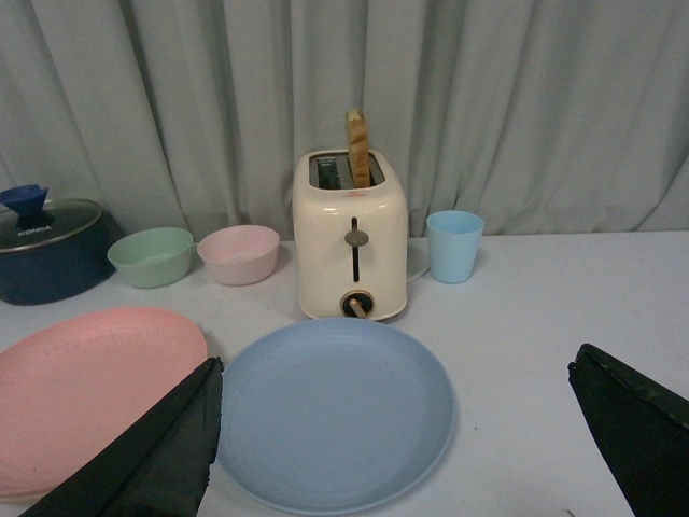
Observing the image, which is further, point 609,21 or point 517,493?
point 609,21

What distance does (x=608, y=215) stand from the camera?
69.7 centimetres

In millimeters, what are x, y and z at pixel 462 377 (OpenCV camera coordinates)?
(122, 119, 446)

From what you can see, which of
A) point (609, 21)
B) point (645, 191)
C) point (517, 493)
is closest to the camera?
point (517, 493)

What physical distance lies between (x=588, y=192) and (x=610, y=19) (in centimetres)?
24.1

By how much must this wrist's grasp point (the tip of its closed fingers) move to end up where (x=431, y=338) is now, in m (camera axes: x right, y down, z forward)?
(0.093, 0.065, 0.400)

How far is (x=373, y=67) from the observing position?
0.547 metres

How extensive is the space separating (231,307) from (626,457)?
1.710ft

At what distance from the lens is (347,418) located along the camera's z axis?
1.313 feet

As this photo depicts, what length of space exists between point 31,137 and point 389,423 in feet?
2.031

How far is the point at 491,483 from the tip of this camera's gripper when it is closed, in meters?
0.312

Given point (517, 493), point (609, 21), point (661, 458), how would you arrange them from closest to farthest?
point (661, 458) → point (517, 493) → point (609, 21)

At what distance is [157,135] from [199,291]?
230mm

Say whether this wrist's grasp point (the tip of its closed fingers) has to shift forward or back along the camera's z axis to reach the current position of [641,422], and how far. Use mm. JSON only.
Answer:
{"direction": "back", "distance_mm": 24}

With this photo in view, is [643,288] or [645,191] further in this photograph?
[645,191]

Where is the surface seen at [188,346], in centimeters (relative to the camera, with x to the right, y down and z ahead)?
(-17.3, 9.1, 47.3)

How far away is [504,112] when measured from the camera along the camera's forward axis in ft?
1.924

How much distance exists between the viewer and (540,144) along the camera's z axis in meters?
0.630

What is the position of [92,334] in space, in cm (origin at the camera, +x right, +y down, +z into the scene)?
(-29.8, 8.3, 50.1)

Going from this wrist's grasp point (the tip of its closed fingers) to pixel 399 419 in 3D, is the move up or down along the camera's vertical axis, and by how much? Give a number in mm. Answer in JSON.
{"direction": "down", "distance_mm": 122}

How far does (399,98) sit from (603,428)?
539 mm

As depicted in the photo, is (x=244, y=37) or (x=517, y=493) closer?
(x=517, y=493)

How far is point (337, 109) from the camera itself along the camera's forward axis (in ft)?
1.925

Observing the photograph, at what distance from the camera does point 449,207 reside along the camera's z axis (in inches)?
26.50

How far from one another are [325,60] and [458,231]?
0.959 feet

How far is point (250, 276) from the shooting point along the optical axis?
0.598 meters

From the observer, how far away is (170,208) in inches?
26.01
